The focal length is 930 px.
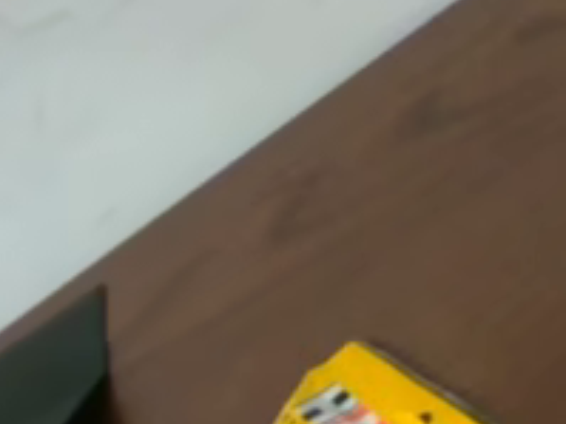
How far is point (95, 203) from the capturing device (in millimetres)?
596

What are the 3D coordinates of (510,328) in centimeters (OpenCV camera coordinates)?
(9.2, 4.7, 36.1)

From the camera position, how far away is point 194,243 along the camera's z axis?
0.55 m

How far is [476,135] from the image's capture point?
0.46m

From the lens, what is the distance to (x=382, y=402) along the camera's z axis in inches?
14.01

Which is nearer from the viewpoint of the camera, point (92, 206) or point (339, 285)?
point (339, 285)

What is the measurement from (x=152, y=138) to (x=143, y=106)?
0.02 metres

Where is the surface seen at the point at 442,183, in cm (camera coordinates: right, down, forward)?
(7.8, -1.3, 44.6)

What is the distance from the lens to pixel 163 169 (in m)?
0.59

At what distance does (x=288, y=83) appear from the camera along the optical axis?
57.2 centimetres

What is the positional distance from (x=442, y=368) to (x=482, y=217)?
8.0cm

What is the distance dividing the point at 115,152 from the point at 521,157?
0.867 feet

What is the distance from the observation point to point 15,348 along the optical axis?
0.59m

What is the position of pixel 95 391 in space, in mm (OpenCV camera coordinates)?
(-99, 97, 502)

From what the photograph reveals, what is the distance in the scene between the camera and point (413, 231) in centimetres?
43.6

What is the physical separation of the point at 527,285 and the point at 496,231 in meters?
0.04

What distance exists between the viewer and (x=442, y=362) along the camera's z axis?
37.0 centimetres

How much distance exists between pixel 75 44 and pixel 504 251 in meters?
0.29

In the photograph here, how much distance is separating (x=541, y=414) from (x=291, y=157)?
0.850 feet
